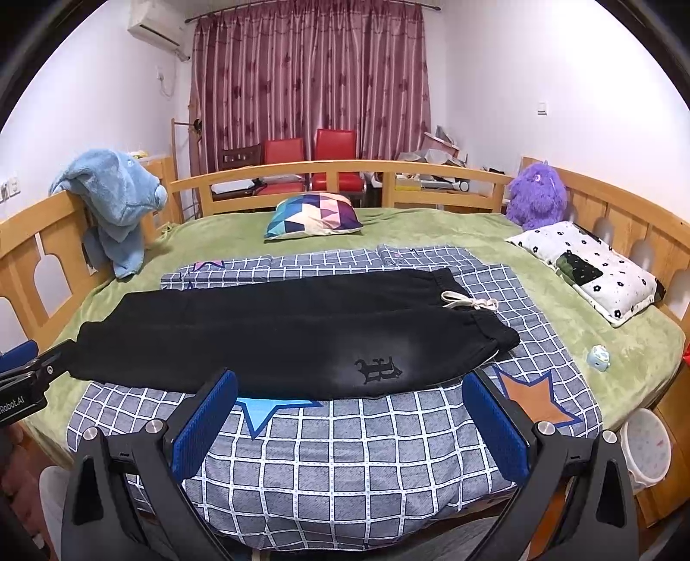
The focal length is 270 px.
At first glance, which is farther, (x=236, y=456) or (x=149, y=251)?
(x=149, y=251)

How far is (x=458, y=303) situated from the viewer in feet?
1.76

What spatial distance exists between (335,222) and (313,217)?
84 millimetres

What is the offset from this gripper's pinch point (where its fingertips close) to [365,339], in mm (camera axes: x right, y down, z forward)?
(26, 42, 334)

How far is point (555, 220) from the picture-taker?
993 mm

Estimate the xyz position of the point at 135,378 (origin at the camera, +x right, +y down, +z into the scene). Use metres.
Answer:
(-0.397, 0.155, 0.357)

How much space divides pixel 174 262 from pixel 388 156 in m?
2.26

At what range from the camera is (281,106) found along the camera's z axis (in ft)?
6.56

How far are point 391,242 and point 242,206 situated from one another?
0.79 metres

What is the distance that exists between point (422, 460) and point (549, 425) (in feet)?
0.94

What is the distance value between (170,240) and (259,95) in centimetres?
187.2

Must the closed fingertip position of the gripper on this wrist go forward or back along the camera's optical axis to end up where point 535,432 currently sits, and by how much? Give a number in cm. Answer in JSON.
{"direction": "back", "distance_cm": 6.7}

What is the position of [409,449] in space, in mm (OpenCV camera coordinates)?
(78, 203, 304)

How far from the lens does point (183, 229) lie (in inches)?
42.96

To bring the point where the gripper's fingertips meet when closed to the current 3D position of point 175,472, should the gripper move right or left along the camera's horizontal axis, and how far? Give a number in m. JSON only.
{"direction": "left", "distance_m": 0.051}

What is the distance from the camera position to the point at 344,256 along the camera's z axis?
2.619ft

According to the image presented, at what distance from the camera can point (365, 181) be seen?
6.611 ft

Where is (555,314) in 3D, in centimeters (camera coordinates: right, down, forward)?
(53.1, 5.1, 54.1)

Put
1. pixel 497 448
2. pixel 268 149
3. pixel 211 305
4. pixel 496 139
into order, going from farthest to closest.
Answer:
pixel 268 149
pixel 496 139
pixel 211 305
pixel 497 448

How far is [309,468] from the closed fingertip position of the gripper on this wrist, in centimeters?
23.6

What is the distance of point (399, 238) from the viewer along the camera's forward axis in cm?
96.4

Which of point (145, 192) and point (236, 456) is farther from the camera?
point (145, 192)

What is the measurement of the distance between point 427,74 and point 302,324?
2.85 meters

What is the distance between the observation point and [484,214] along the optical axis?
129.3cm

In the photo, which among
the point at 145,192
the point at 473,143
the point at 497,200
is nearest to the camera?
the point at 145,192

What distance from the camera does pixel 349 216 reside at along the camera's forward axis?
1.00 m

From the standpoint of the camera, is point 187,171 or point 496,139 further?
point 187,171
